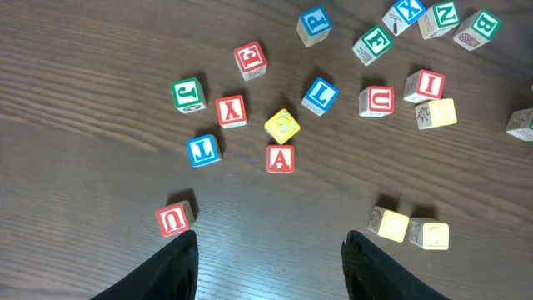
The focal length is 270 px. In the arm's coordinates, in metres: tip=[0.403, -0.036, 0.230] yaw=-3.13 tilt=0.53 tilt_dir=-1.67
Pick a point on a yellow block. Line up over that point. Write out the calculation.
Yellow block: pixel (281, 127)
Where the gripper would land: (255, 191)
Gap right in the picture ≈ 0.029 m
Gap up in the picture ≈ 0.075 m
Picture right, in the arm's axes = (cos(yaw), sin(yaw)) = (cos(-3.13), sin(-3.13)) = (-1.000, -0.012)
Picture up, in the arm's axes = (-sin(yaw), cos(yaw)) = (0.012, -1.000)
Move = gap right × picture right + gap up × picture up = 0.029 × (-1.000, -0.012) + 0.075 × (0.012, -1.000) = (-0.028, -0.075) m
Target = tip + move = (0.403, -0.036) + (-0.028, -0.075) = (0.375, -0.111) m
Distance to move = √((-0.028)² + (-0.075)²) = 0.080 m
Lined up to begin with (within 0.02 m)? 0.080 ≥ 0.02, so no
